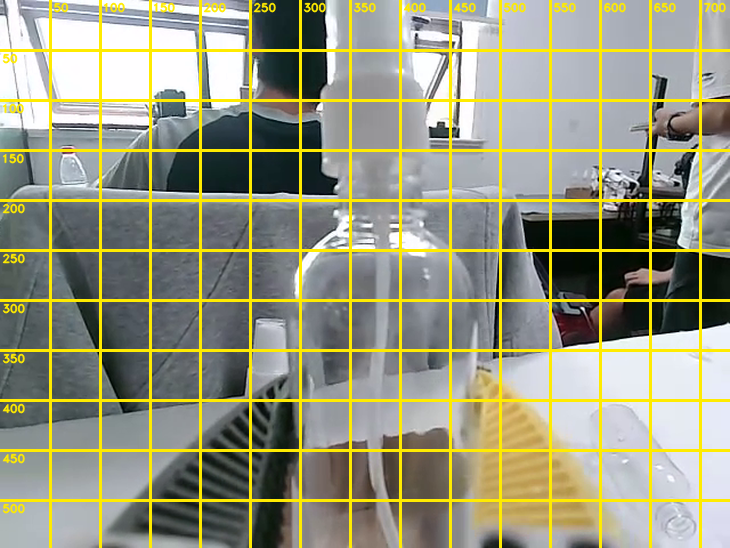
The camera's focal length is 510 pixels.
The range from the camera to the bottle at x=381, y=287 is 0.100 m.
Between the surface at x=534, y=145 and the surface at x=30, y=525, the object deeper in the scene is the surface at x=534, y=145.
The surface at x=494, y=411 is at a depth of 0.113 m.
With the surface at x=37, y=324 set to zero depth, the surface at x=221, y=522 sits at -0.343 m.
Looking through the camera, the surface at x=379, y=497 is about 0.103 m away.
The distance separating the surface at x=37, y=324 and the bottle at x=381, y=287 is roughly 0.427 m.
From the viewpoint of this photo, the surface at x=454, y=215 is 0.498 m away.
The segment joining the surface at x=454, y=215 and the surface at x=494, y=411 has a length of 0.399 m.
